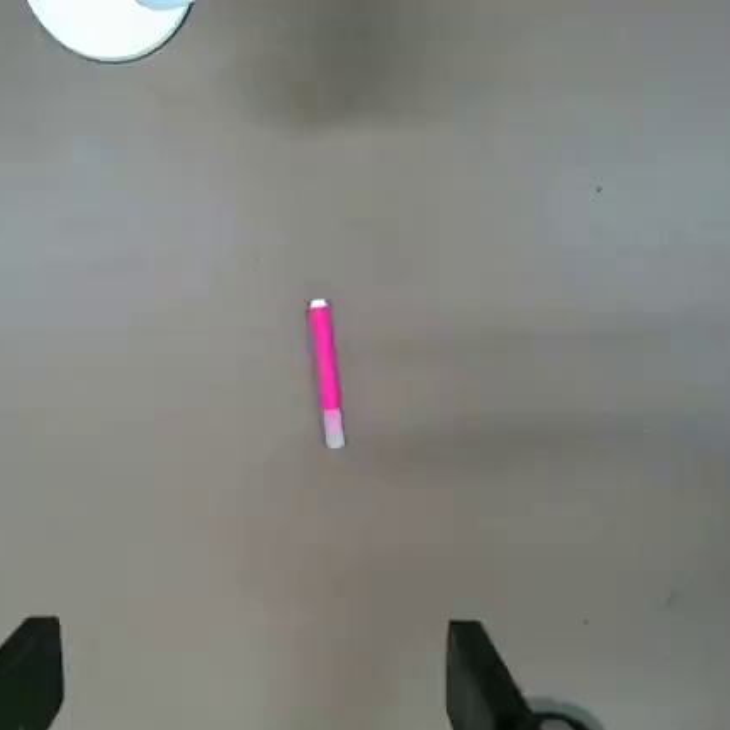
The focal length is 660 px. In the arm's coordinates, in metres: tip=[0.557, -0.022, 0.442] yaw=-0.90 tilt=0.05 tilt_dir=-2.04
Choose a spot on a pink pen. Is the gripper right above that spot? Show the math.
Pink pen: at (326, 369)
Going straight down, the gripper lands at: (281, 386)
Gap right in the picture ≈ 0.040 m
Gap up in the picture ≈ 0.017 m
Picture right, in the arm's axes = (cos(yaw), sin(yaw)) = (cos(-0.90), sin(-0.90)) = (0.622, -0.783)
Picture up, in the arm's axes = (-sin(yaw), cos(yaw)) = (0.783, 0.622)
Move = gap right × picture right + gap up × picture up = 0.040 × (0.622, -0.783) + 0.017 × (0.783, 0.622) = (0.038, -0.021) m
Goal = tip + move = (0.557, -0.022) + (0.038, -0.021) = (0.595, -0.043) m
Distance to move = √(0.038² + (-0.021)²) = 0.043 m
Lined up (within 0.02 m)? 0.043 ≥ 0.02, so no
